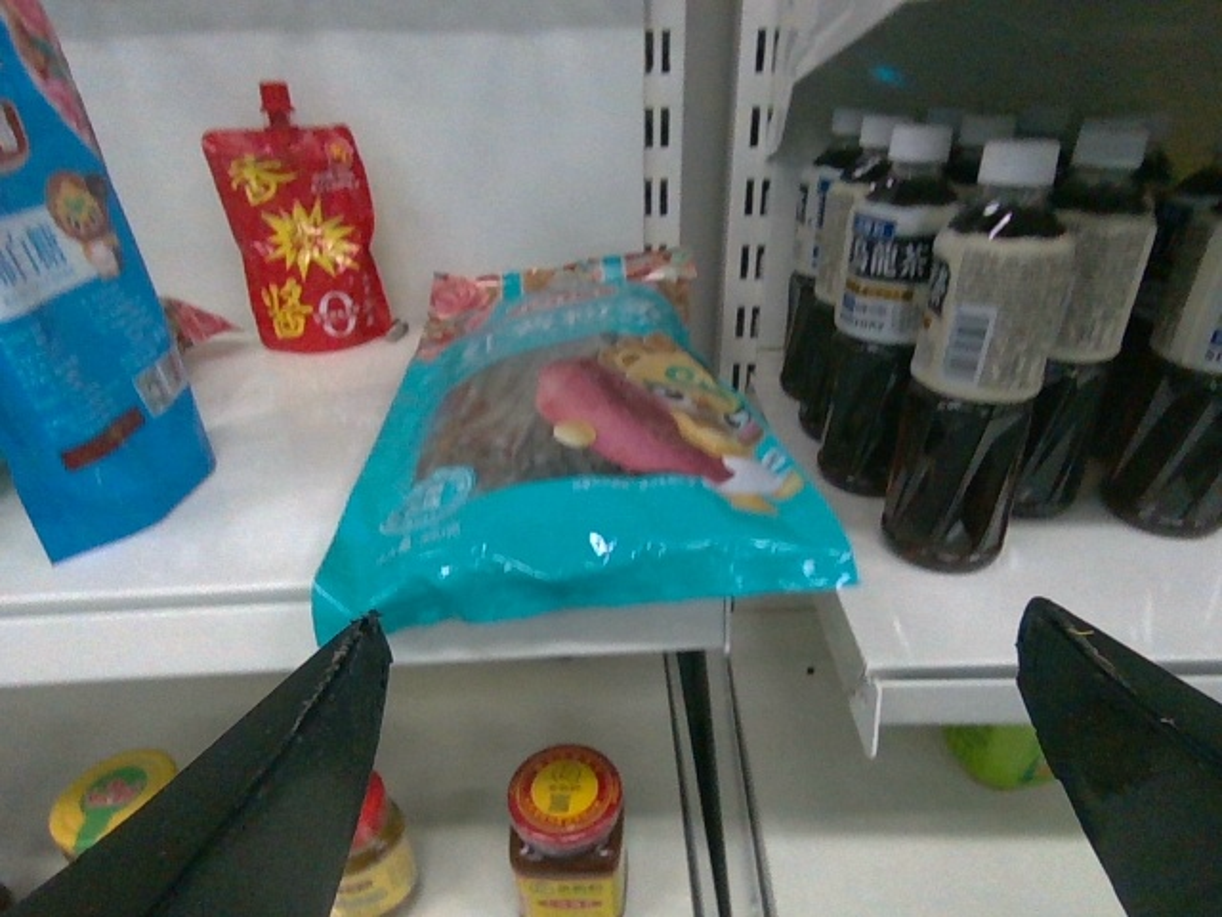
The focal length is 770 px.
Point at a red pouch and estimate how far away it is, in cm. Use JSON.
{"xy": [302, 213], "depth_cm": 52.0}
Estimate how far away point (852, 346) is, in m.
0.440
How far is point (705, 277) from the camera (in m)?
0.633
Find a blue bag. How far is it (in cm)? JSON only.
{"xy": [77, 327], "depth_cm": 32.8}
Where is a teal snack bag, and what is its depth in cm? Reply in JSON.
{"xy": [573, 461], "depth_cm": 32.0}
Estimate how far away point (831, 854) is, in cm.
54.5
